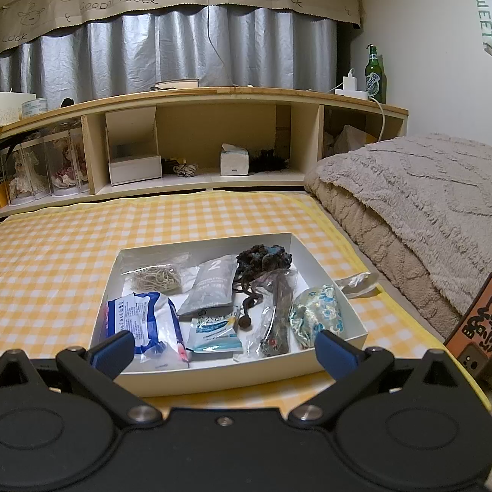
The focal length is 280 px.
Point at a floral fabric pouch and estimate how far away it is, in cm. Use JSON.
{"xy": [316, 314], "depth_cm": 32.8}
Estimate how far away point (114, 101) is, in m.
0.655
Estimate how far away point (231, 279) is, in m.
0.434
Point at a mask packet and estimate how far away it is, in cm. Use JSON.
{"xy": [216, 329], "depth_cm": 36.2}
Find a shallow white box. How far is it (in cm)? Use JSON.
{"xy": [308, 270], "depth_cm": 46.3}
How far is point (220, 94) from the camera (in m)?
0.692
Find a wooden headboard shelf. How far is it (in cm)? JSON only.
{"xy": [183, 94], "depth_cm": 67.9}
